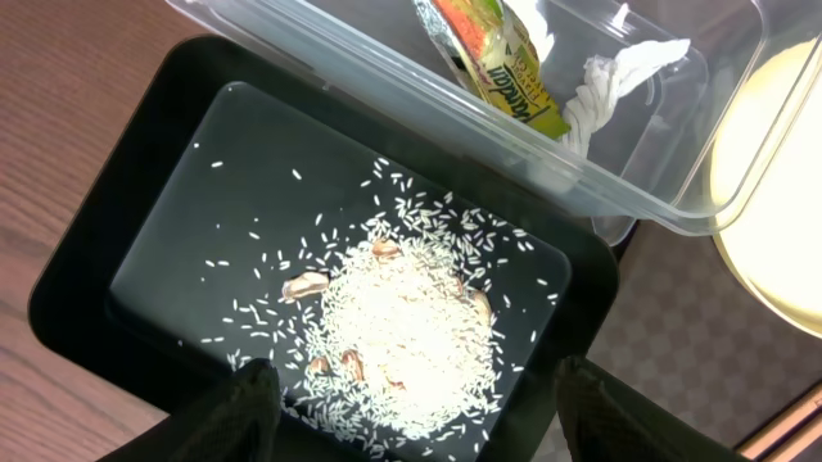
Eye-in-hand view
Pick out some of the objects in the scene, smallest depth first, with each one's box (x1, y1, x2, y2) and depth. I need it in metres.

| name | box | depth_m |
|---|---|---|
| yellow snack packet | [416, 0, 569, 139] | 0.238 |
| crumpled white tissue | [559, 40, 690, 158] | 0.238 |
| brown nut | [342, 350, 363, 381] | 0.253 |
| black tray | [30, 37, 618, 461] | 0.254 |
| brown nut | [283, 272, 330, 302] | 0.254 |
| brown nut | [469, 290, 492, 326] | 0.255 |
| brown nut | [372, 239, 401, 259] | 0.256 |
| gray woven placemat | [534, 223, 822, 462] | 0.258 |
| cream round plate | [710, 42, 822, 338] | 0.260 |
| clear plastic container | [168, 0, 822, 243] | 0.261 |

